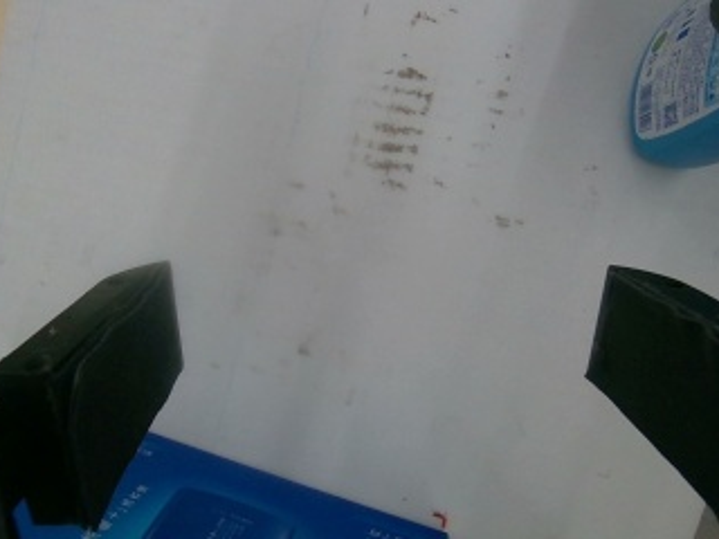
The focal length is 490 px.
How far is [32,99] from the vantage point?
0.31 meters

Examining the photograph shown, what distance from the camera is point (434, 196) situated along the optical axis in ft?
0.97

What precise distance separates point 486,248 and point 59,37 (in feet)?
0.99

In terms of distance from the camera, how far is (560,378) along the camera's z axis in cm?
29.7

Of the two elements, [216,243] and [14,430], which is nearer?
[14,430]

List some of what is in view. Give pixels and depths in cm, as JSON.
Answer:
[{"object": "bottle", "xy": [715, 93], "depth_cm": 21.4}]

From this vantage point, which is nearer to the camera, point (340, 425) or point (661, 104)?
point (661, 104)

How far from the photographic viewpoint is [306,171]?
0.983ft

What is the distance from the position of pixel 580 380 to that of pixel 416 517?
131 mm

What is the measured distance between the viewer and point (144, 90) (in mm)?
303

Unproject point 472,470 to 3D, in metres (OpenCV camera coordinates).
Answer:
(0.069, 0.124, 0.303)

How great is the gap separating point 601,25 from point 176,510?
0.35m

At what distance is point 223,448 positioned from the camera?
0.31 metres

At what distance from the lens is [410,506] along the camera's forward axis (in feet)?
1.00

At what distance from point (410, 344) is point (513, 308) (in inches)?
2.57

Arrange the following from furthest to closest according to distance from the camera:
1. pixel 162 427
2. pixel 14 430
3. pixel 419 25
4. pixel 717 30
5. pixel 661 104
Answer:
1. pixel 162 427
2. pixel 419 25
3. pixel 661 104
4. pixel 717 30
5. pixel 14 430

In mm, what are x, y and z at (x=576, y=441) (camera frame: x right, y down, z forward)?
(130, 104, 298)

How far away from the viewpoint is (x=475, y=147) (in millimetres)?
293
